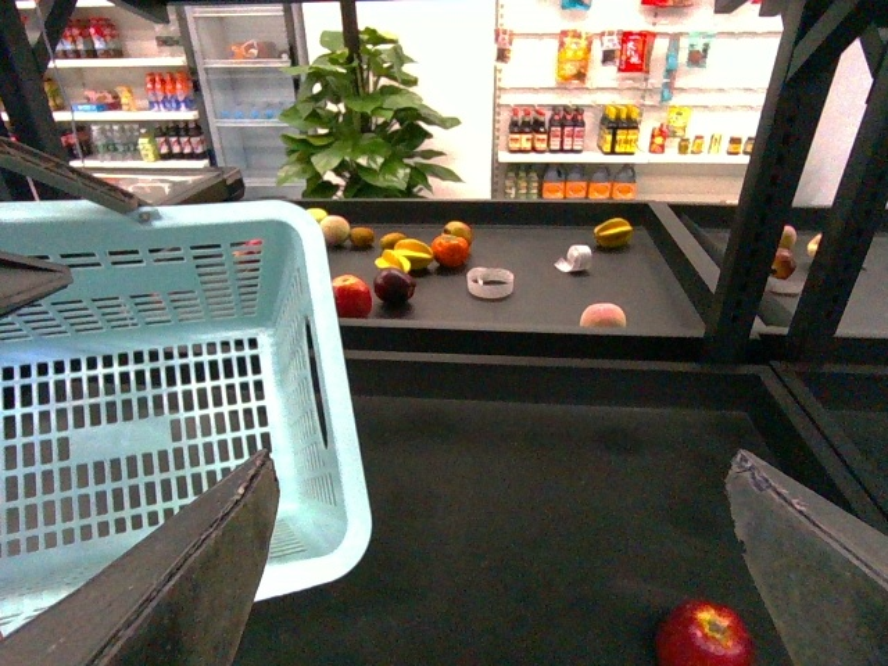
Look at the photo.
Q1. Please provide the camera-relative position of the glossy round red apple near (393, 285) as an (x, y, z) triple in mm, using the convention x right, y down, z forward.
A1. -100, -107, 1087

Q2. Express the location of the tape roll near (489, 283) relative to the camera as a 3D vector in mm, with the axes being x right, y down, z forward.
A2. 93, -117, 1159

